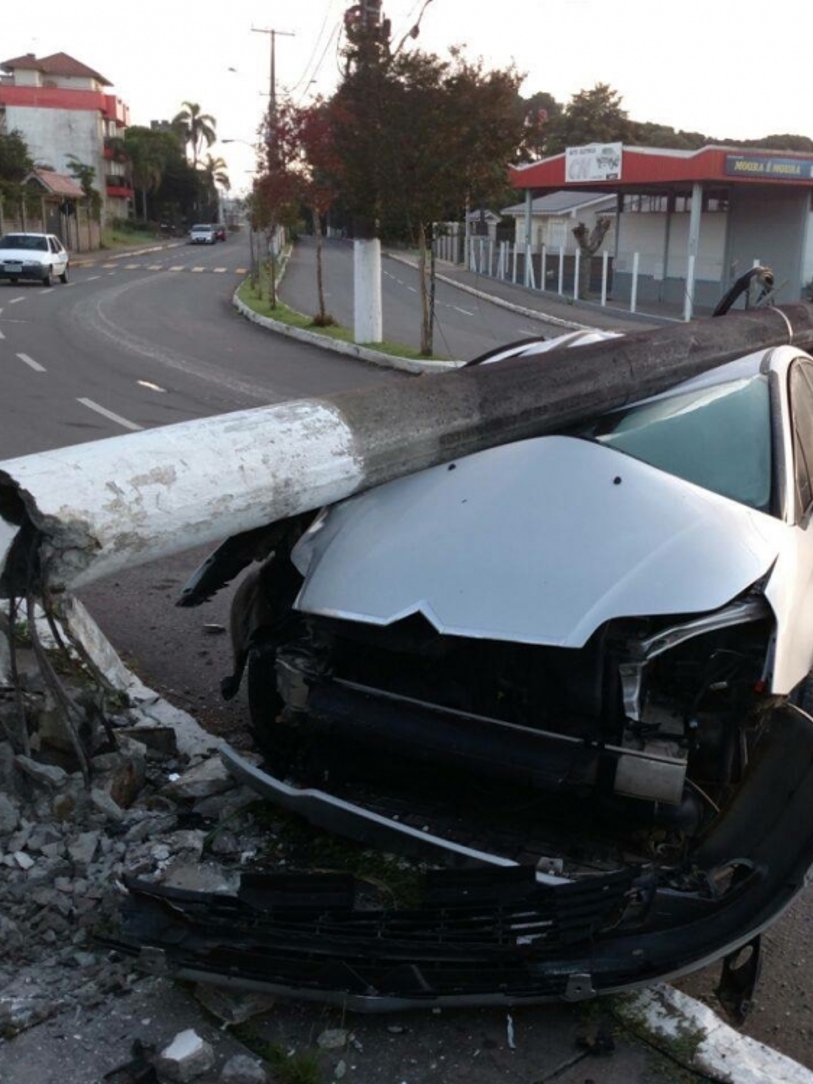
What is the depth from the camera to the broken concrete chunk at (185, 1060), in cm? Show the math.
Edge pixels: (203, 1037), (163, 1080)
True span across the view ≈ 14.7 cm
Span in pixels = √((203 - 163)² + (1080 - 1037)²) = 59 px
Focal length ≈ 1140 px
Distance = focal length × true span / span in pixels = 1140 × 14.7 / 59 = 284.0 cm
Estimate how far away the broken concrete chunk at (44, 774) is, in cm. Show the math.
Edge pixels: (14, 760), (67, 777)
True span across the view ≈ 19.1 cm
Span in pixels = √((67 - 14)² + (777 - 760)²) = 56 px
Distance = focal length × true span / span in pixels = 1140 × 19.1 / 56 = 388.8 cm
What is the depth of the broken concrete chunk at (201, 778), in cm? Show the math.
Edge pixels: (166, 795), (225, 767)
True span across the view ≈ 24.4 cm
Span in pixels = √((225 - 166)² + (795 - 767)²) = 65 px
Distance = focal length × true span / span in pixels = 1140 × 24.4 / 65 = 427.9 cm
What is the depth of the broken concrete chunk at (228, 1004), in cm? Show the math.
Edge pixels: (193, 990), (273, 1006)
True span across the view ≈ 22.4 cm
Span in pixels = √((273 - 193)² + (1006 - 990)²) = 82 px
Distance = focal length × true span / span in pixels = 1140 × 22.4 / 82 = 311.4 cm
